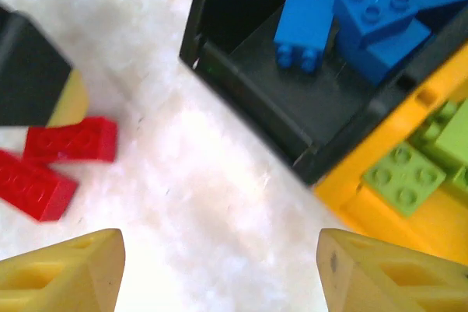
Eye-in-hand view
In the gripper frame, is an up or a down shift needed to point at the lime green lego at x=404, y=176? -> down
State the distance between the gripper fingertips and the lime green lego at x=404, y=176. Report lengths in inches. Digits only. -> 5.0
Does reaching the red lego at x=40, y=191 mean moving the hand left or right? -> left
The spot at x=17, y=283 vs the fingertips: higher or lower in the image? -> lower
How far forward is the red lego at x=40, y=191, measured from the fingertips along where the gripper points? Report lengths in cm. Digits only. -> 10.6
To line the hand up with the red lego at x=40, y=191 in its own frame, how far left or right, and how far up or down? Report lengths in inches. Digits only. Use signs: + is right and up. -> -5.0, -2.4
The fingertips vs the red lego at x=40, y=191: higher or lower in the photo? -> lower
